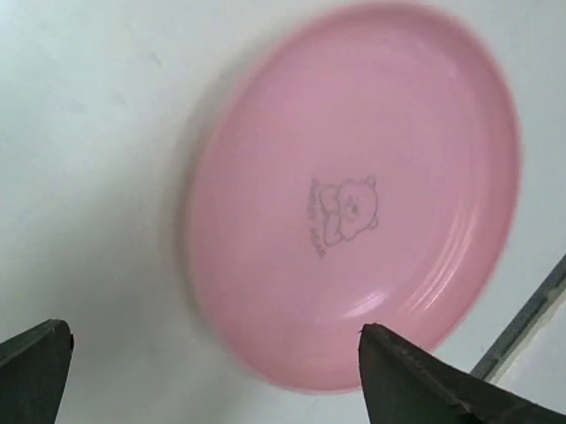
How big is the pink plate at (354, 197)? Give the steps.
Real size ≈ 20.9 cm
Edge pixels: (248, 365), (465, 29)
Size in the image = √((465 - 248)² + (365 - 29)²) = 400 px
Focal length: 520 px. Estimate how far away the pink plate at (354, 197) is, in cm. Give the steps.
Distance from the camera = focal length × real size / size in the image = 520 × 20.9 / 400 = 27.2 cm
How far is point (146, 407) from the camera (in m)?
0.279
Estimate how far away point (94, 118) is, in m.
0.232
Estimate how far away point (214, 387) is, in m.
0.292
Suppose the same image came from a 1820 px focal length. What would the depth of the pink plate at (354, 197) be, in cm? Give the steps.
Distance from the camera = focal length × real size / size in the image = 1820 × 20.9 / 400 = 95.1 cm
